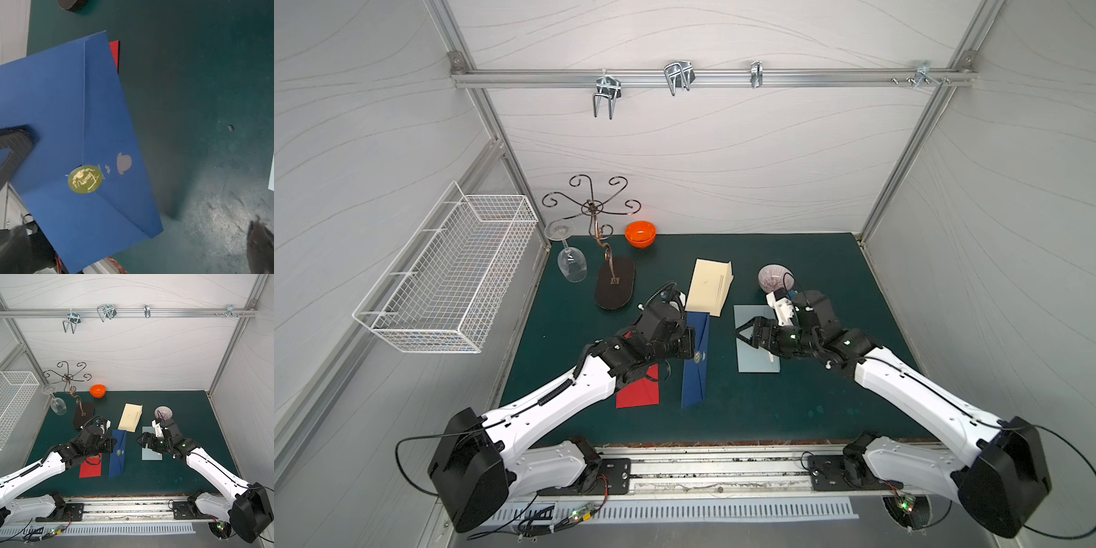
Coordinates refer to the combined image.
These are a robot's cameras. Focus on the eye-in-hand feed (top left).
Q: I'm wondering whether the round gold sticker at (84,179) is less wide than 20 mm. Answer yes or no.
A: no
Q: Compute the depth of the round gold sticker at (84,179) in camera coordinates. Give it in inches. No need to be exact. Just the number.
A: 9
